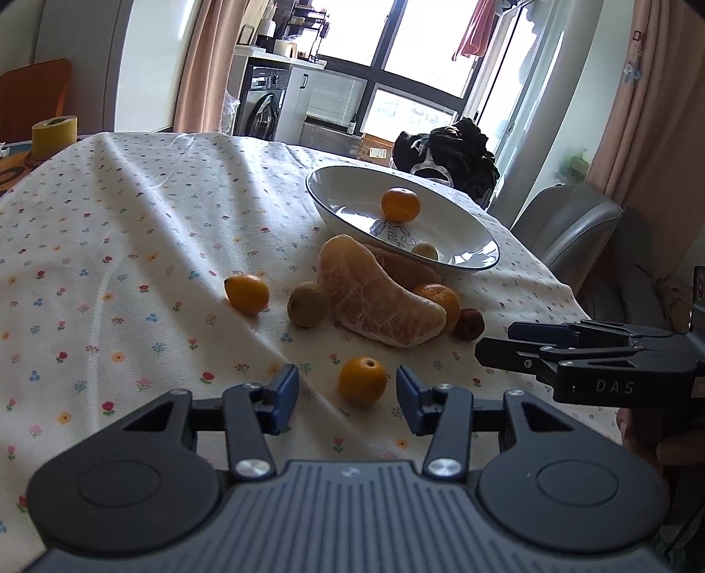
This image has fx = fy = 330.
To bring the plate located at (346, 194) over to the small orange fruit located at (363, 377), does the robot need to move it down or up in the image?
Down.

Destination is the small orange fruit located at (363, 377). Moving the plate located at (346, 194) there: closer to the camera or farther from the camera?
Closer.

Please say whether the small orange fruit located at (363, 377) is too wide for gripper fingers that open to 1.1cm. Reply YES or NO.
YES.

